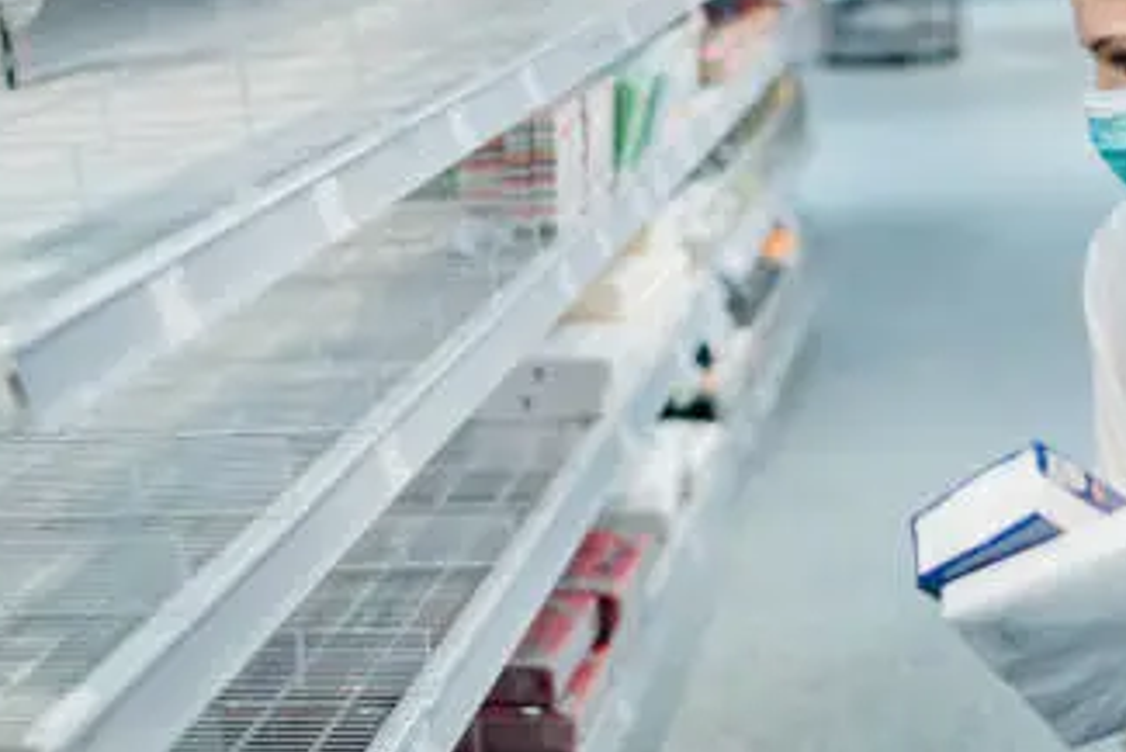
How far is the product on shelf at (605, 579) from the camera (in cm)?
338.1
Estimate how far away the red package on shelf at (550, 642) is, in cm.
298.4
